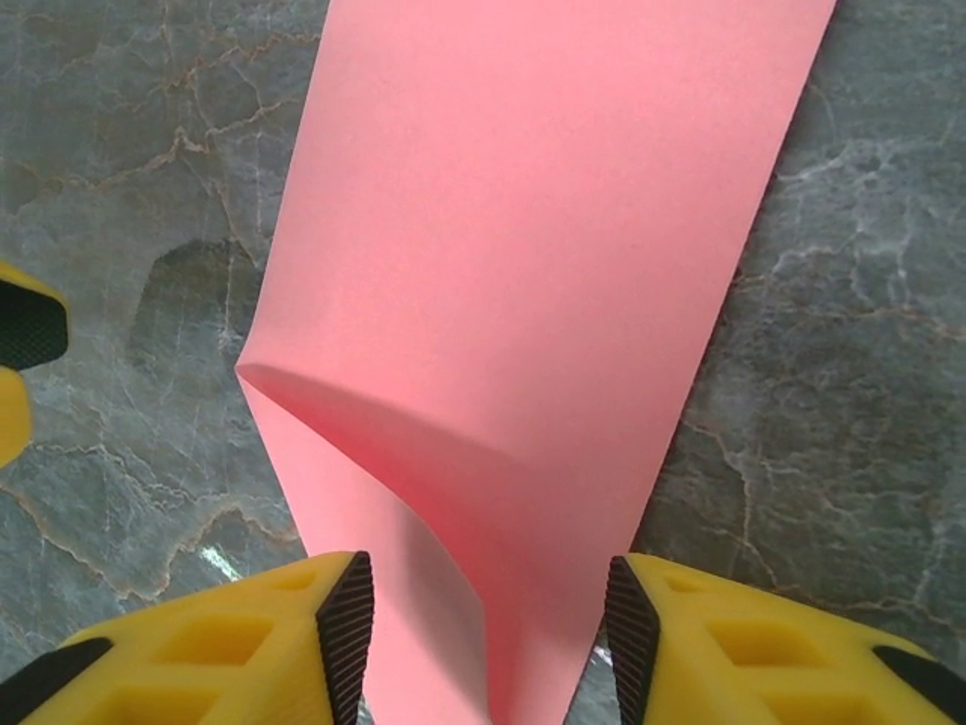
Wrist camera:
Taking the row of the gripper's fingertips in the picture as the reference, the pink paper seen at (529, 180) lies above it.
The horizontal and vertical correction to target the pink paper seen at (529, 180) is 7 millimeters to the right and 55 millimeters up.
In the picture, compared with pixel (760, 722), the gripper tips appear higher.
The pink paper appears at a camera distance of 107 millimeters.
